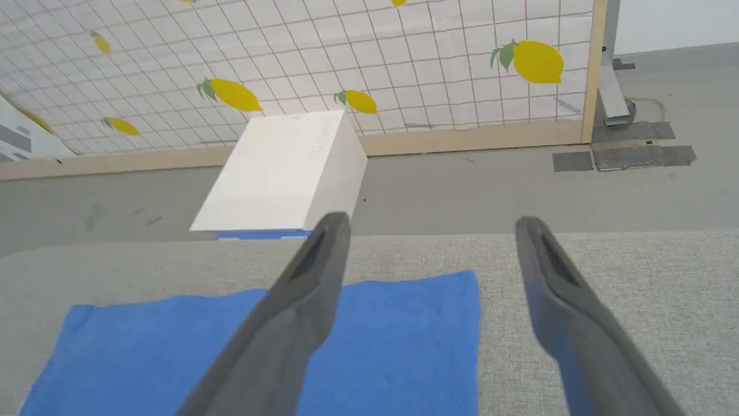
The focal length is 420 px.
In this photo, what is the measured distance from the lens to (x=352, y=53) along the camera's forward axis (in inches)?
28.28

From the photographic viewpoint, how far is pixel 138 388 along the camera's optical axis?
320 millimetres

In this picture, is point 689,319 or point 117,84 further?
point 117,84

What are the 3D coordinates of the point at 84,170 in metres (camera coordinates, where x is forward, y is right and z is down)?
(1.200, -0.760, -0.103)

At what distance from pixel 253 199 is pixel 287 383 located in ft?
2.333

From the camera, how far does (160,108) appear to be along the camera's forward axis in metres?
0.936

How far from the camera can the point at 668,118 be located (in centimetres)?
70.4

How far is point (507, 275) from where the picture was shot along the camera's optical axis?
0.290m

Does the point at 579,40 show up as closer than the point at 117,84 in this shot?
Yes

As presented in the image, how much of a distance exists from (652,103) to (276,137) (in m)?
0.730

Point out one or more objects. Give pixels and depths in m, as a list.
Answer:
- white box (283,172): 0.776 m
- lemon-print grid panel (298,8): 0.674 m

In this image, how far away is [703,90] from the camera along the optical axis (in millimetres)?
713

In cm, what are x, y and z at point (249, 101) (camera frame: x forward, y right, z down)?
(86.4, -23.8, -21.5)

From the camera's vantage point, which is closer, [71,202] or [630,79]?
[630,79]

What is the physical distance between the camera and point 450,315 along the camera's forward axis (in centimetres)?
28.1

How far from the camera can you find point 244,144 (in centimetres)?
86.9

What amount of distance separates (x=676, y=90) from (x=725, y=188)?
0.243 metres

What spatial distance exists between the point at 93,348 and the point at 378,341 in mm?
236
